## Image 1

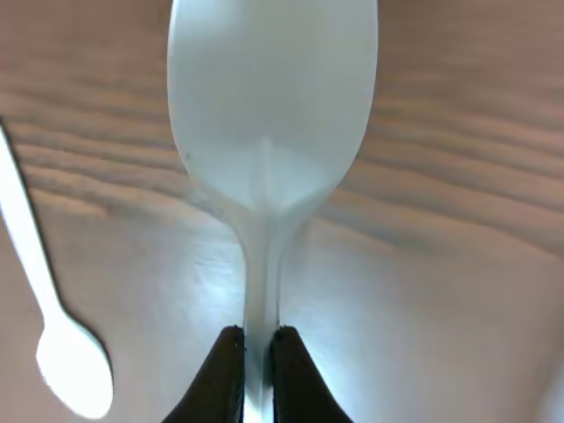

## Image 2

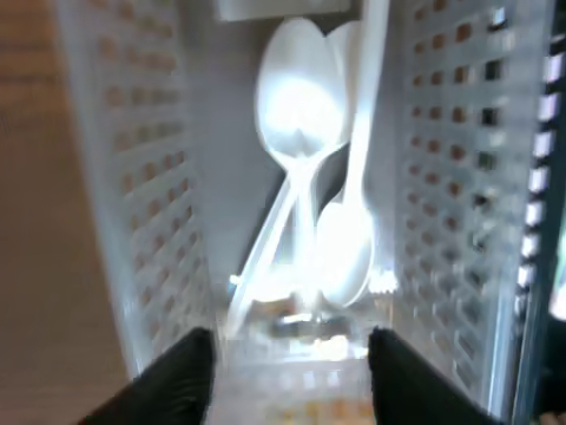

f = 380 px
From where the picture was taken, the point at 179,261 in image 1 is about 19.7 centimetres away.
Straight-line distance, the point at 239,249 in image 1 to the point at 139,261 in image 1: 5.4 centimetres.
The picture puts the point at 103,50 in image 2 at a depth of 18.1 centimetres.
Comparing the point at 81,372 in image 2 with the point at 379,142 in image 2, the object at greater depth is the point at 81,372 in image 2.
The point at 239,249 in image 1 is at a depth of 19.6 centimetres.
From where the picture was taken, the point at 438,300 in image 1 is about 20.7 centimetres away.
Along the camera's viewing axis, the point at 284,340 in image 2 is 22.6 centimetres out.
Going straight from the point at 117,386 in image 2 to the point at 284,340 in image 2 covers 10.9 centimetres.
